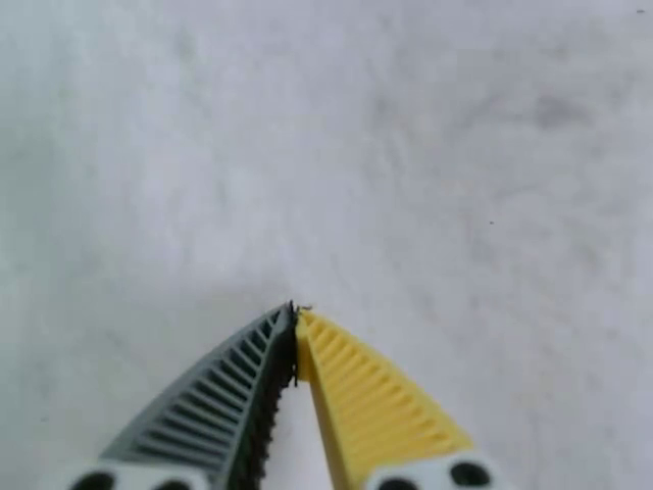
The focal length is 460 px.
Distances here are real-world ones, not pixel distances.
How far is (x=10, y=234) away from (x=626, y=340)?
0.626 feet

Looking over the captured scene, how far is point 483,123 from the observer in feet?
0.475

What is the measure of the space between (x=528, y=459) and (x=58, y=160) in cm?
17.0

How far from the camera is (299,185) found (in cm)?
14.5

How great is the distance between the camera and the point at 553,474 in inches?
5.08

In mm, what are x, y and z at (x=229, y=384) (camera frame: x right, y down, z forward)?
(-21, 29, 95)

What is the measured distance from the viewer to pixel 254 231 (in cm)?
14.4

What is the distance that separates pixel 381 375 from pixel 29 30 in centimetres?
16.4

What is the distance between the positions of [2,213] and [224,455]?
0.398ft

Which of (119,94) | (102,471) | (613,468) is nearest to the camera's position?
(102,471)

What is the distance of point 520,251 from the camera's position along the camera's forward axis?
13.8 cm

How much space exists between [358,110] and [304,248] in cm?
4.8

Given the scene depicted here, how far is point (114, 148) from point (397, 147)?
9.1 cm

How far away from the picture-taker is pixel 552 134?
143 mm

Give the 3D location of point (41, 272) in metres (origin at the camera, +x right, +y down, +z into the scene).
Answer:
(-0.090, 0.008, 0.145)

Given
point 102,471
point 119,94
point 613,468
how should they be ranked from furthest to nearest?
point 119,94
point 613,468
point 102,471

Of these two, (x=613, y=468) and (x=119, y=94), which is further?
(x=119, y=94)

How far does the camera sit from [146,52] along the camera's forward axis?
0.154 m

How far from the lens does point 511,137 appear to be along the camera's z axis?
144 mm

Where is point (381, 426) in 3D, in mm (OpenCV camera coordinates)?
(10, 34, 88)

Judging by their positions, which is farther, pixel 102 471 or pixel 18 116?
pixel 18 116

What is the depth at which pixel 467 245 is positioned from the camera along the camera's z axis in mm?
140

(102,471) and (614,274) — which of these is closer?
(102,471)
